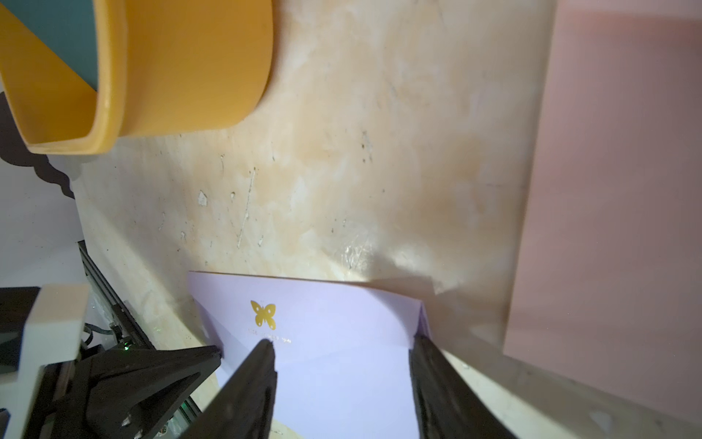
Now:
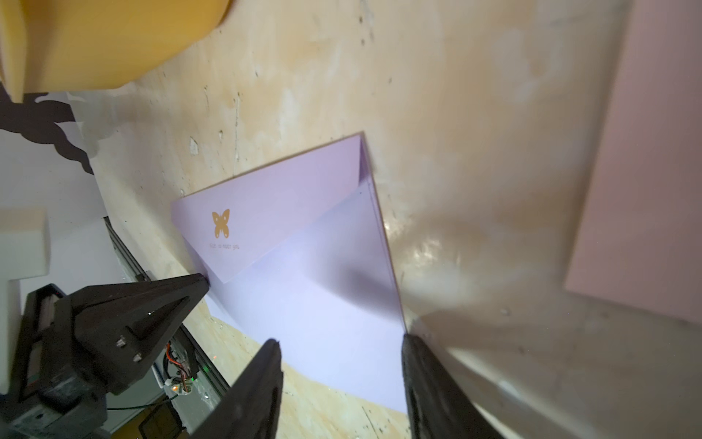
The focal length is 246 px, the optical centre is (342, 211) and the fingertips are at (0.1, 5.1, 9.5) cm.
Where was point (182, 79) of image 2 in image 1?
[199, 143]
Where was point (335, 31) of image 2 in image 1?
[343, 147]
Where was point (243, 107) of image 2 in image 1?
[258, 179]
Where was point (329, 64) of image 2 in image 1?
[337, 168]
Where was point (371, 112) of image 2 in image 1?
[368, 209]
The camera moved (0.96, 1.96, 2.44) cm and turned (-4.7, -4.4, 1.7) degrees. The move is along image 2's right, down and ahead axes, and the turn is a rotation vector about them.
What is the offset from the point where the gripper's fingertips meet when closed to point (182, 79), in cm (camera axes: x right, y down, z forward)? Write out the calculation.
Same point in image 1: (199, 143)
Lens distortion: small
With the camera's turn undone = (199, 143) rotated by (4.7, 4.4, -1.7) degrees = (218, 128)
Shift in y = 128 - 79 = 49 px
Pixels from centre = 128 - 211 = -83 px
Depth = (focal length · move down - pixels from centre · move ahead) / shift = (246 · 1.96 - (-83) · 2.44) / 49 = (482.16 - (-202.52)) / 49 = 684.68 / 49 = 14.0 cm
Right of the camera ≈ -9.1 cm
Down from the camera ≈ -7.0 cm
Offset = (right, down, depth) - fingertips = (-9.1, -7.0, 14.0) - (0.1, 5.1, 9.5) = (-9.2, -12.1, 4.5) cm
Between the fingers? no
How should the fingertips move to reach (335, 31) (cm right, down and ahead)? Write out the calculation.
Same point in image 1: (343, 147)
Lens distortion: small
With the camera's turn undone = (343, 147) rotated by (4.7, 4.4, -1.7) degrees = (360, 124)
Shift in y = 124 - 31 = 93 px
Pixels from centre = 124 - 211 = -87 px
Depth = (focal length · move down - pixels from centre · move ahead) / shift = (246 · 1.96 - (-87) · 2.44) / 93 = (482.16 - (-212.28)) / 93 = 694.44 / 93 = 7.5 cm
Right of the camera ≈ -0.2 cm
Down from the camera ≈ -5.1 cm
Offset = (right, down, depth) - fingertips = (-0.2, -5.1, 7.5) - (0.1, 5.1, 9.5) = (-0.3, -10.2, -2.0) cm
Between the fingers? no
